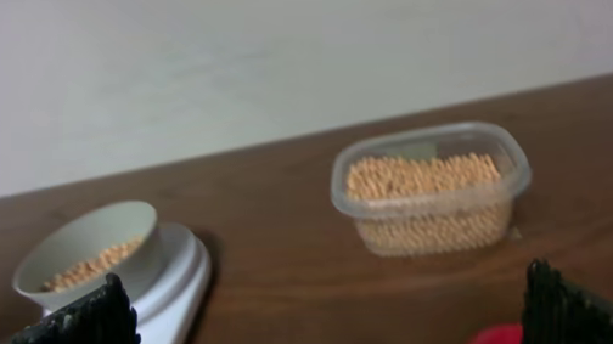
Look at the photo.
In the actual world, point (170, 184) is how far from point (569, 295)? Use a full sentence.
A string stretched from point (170, 184) to point (569, 295) would measure 61.4 cm.

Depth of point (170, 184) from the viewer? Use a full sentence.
Along the camera's viewing axis, point (170, 184) is 62.9 cm out.

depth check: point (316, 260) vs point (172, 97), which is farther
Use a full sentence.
Of point (316, 260) and point (172, 97), the camera is farther from point (172, 97).

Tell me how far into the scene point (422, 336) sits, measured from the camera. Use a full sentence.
The camera sees point (422, 336) at a depth of 28.0 cm.

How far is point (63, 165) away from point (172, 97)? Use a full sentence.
The distance separating point (63, 165) and point (172, 97) is roughly 25.9 cm.

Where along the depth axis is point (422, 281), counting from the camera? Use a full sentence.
Point (422, 281) sits 32.3 cm from the camera.

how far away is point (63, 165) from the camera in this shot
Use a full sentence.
Measured from the camera, point (63, 165) is 71.4 cm away.

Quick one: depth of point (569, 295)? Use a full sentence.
As far as I can tell, point (569, 295) is 7.5 cm from the camera.

